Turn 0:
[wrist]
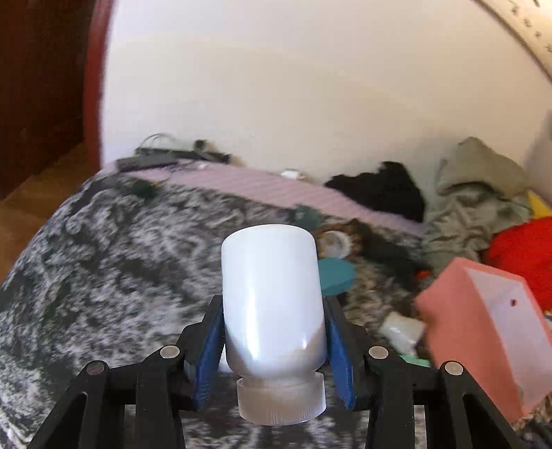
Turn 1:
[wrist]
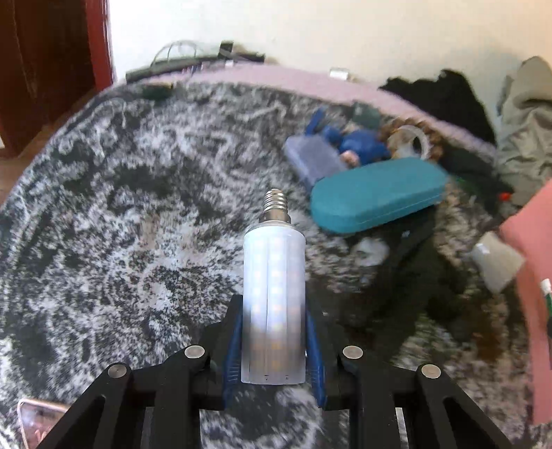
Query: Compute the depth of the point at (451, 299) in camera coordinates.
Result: around 16.0 cm
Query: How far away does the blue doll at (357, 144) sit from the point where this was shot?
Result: around 24.3 cm
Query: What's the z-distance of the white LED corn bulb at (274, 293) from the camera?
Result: around 10.1 cm
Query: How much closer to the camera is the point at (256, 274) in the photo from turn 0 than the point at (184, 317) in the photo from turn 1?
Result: 7.1 cm
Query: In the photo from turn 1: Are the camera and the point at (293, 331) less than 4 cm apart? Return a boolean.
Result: false
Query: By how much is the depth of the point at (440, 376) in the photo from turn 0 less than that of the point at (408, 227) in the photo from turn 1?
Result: 16.2 cm
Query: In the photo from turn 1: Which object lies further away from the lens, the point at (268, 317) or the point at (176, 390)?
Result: the point at (268, 317)
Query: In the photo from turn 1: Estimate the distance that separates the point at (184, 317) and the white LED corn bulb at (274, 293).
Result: around 10.6 cm
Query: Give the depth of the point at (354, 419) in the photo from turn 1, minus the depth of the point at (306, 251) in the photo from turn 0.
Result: -5.6 cm
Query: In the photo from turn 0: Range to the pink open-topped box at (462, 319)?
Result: around 26.1 cm
